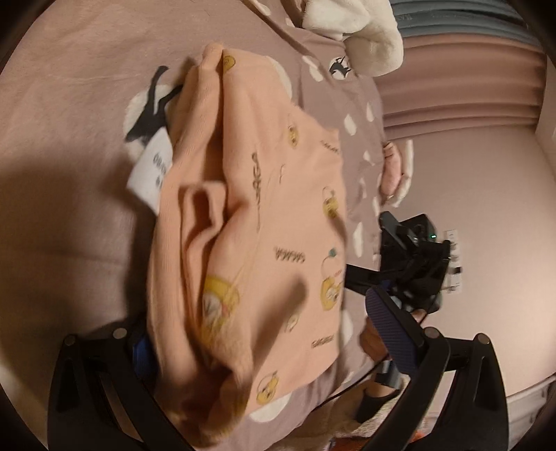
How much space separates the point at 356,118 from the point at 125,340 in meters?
0.652

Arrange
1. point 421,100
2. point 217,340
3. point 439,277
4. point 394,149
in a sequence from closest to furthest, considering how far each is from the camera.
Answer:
1. point 217,340
2. point 439,277
3. point 394,149
4. point 421,100

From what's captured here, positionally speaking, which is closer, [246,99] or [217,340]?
[217,340]

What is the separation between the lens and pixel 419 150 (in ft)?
4.441

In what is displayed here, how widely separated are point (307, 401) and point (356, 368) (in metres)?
0.244

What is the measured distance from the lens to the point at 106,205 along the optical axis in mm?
65

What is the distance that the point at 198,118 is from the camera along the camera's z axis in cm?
8.1

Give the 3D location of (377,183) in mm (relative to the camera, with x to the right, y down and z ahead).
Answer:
(391, -172, 771)

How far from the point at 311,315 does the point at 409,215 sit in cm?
142.3

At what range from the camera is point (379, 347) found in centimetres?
19.2

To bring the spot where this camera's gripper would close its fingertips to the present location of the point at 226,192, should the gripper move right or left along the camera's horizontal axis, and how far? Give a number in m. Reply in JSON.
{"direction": "left", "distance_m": 0.021}

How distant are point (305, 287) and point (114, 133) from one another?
0.453 ft

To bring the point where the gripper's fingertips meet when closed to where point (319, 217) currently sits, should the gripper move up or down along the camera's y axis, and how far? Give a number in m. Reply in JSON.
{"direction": "up", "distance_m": 0.042}

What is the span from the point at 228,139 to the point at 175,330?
0.269 ft

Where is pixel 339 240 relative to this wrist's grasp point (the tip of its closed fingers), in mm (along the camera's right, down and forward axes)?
(53, -23, 47)

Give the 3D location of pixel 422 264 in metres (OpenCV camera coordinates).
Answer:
(0.128, 0.034, 0.157)

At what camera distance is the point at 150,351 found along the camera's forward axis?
0.206 feet

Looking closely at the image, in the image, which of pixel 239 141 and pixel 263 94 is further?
pixel 263 94

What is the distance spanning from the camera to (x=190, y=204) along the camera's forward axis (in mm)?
75

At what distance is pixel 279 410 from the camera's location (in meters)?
0.138

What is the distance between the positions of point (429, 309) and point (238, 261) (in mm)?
218

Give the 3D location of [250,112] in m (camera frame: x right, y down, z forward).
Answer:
(-0.014, -0.056, 0.093)

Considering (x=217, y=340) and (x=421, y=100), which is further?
(x=421, y=100)

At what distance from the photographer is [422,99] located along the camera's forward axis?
3.573 feet

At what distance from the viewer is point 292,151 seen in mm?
144

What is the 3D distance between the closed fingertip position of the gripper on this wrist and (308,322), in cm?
3.6

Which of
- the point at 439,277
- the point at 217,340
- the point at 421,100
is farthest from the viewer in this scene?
the point at 421,100
